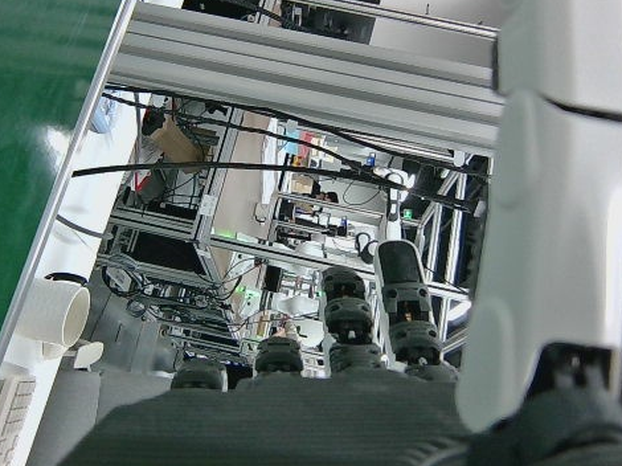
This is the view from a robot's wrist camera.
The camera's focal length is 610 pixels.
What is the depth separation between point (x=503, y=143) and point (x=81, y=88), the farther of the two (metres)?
Approximately 0.204 metres.
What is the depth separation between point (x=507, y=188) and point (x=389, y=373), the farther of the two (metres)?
Approximately 0.035 metres.
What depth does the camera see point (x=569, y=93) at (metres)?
It's about 0.068 metres away.
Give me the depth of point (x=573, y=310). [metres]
Estimated at 0.063 metres.
